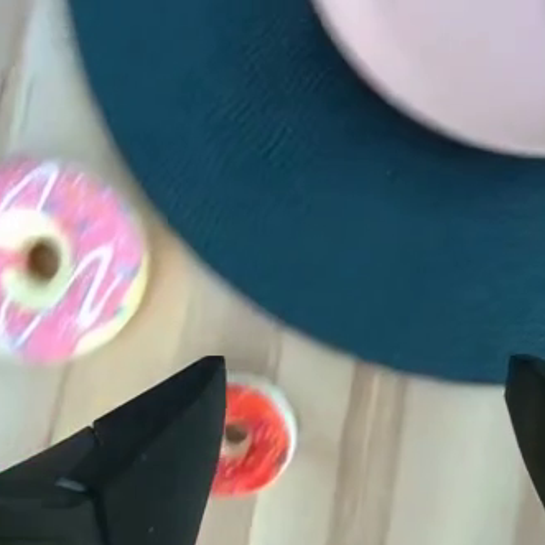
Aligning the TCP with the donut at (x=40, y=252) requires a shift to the left.
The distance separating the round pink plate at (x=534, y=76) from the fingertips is 17.2 cm.
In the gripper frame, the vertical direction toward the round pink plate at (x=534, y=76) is up.
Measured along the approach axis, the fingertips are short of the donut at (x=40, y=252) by 11.3 cm.
